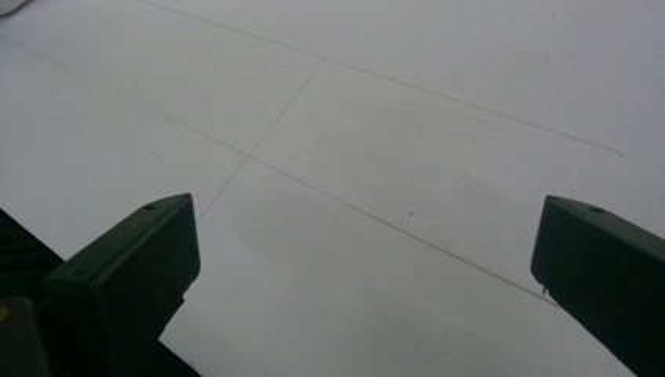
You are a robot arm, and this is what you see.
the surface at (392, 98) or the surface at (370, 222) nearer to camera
the surface at (370, 222)
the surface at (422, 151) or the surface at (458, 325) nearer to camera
the surface at (458, 325)
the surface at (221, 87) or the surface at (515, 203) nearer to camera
the surface at (515, 203)
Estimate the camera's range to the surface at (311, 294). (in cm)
17.2 cm
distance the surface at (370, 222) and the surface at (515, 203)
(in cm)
7.6 cm
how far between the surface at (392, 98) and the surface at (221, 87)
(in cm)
12.3 cm
